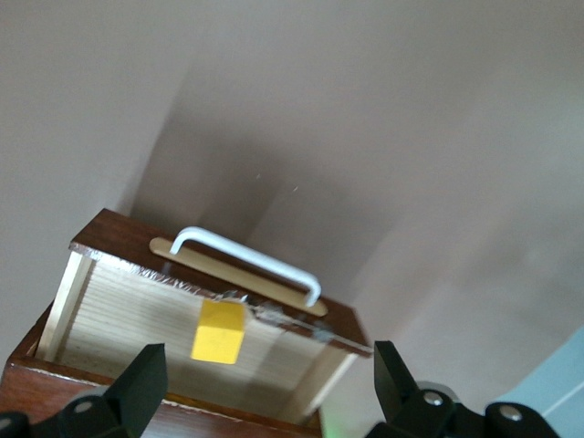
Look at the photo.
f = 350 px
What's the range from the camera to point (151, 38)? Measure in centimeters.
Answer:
Depth: 39 centimeters.
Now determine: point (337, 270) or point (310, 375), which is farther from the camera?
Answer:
It would be point (337, 270).
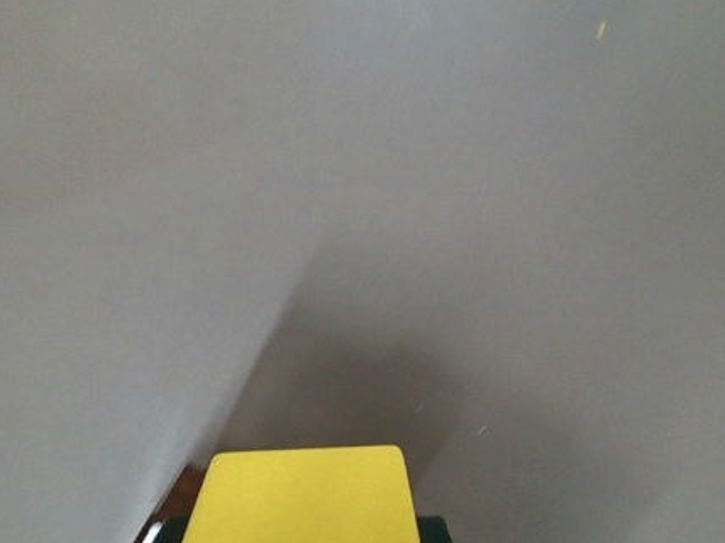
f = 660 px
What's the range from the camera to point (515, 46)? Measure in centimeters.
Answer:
Depth: 47 centimeters.
